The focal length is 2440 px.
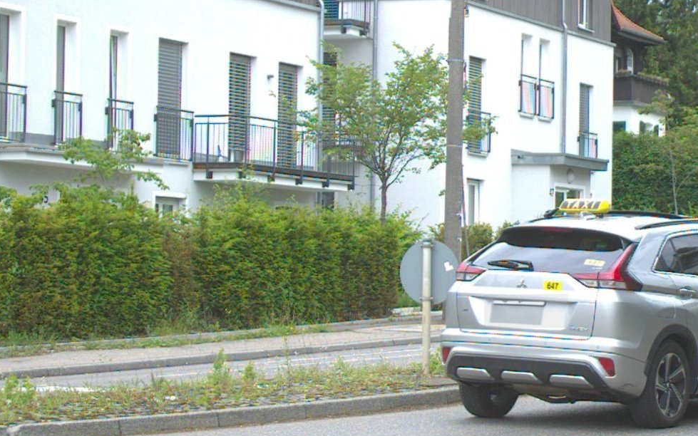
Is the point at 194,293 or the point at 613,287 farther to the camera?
the point at 194,293

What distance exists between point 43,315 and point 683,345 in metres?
15.7

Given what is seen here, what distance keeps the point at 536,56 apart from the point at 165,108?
1774 centimetres

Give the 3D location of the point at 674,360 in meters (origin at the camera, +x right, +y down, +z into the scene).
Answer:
(2.47, 1.07, 18.46)

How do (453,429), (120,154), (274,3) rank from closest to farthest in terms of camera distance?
1. (453,429)
2. (120,154)
3. (274,3)

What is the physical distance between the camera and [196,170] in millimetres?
48476

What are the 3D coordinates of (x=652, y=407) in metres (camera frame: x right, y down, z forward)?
(2.29, 1.42, 18.33)

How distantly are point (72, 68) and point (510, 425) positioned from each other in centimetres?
2661

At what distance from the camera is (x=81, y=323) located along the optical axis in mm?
33453

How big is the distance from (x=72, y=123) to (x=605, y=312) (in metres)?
27.6

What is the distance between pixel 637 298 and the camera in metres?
18.2

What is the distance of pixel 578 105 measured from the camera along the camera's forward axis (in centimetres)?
6562

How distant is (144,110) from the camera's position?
47027mm

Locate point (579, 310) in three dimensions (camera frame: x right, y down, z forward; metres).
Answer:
(1.70, 0.68, 17.95)

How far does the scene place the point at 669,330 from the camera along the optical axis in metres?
18.4

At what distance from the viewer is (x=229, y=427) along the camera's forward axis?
60.2 feet

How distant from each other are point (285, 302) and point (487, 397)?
1812 centimetres

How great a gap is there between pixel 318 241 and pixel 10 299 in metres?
6.89

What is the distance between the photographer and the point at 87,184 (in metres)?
38.4

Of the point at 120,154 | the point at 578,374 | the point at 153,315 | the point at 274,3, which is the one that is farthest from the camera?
the point at 274,3

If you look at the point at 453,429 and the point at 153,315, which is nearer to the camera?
the point at 453,429

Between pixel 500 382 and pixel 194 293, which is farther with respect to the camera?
pixel 194 293

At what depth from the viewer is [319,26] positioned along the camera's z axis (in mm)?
53201
